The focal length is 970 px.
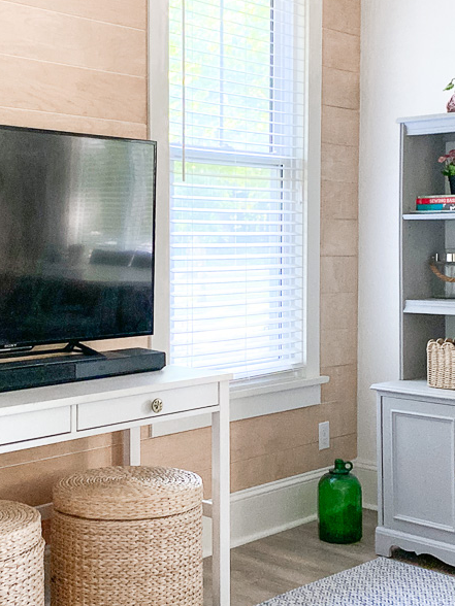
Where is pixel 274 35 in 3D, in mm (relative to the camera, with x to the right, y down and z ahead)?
(188, -1062, 3877)

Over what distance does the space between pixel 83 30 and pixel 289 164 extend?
3.65ft

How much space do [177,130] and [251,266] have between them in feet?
2.04

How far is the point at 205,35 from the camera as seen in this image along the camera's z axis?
11.7 ft

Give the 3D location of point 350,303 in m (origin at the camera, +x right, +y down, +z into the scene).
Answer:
(0.54, 0.00, 4.25)

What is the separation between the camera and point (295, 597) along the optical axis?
3.18m

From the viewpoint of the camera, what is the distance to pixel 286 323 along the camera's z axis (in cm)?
396

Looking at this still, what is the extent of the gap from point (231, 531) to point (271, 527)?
23 centimetres

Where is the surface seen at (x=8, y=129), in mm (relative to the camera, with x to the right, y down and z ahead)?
(-602, -478, 2686)

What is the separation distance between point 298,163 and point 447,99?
0.65 metres

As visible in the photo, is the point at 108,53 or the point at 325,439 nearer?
the point at 108,53

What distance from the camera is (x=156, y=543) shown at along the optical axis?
269 cm

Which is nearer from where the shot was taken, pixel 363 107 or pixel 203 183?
pixel 203 183

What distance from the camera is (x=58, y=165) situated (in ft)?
9.23

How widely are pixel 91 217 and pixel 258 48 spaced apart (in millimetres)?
1260

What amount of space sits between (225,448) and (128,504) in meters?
0.42

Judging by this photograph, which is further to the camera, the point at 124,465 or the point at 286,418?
the point at 286,418

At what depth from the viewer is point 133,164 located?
119 inches

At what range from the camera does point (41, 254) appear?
279cm

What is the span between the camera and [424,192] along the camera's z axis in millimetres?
3847

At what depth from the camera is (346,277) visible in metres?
4.22
